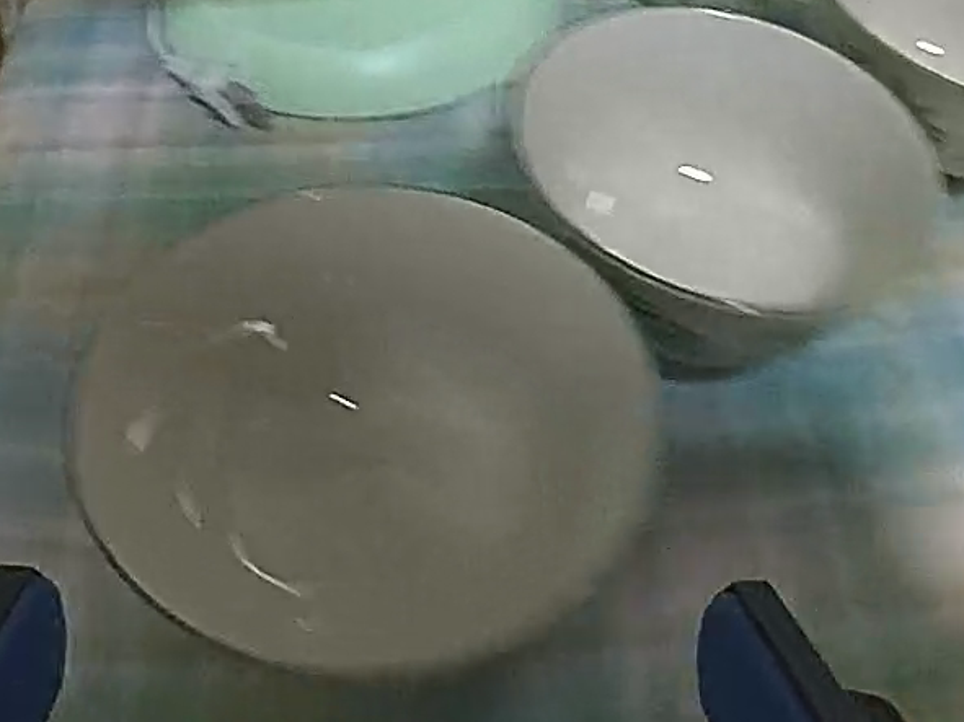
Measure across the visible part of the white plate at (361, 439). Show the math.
Physical size ≈ 12.4 cm
Opposite edges: (70, 431), (656, 431)
Size in pixels = 656 − 70 = 586 px
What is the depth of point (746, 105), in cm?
30.1
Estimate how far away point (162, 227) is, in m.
0.34
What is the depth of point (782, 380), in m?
0.29
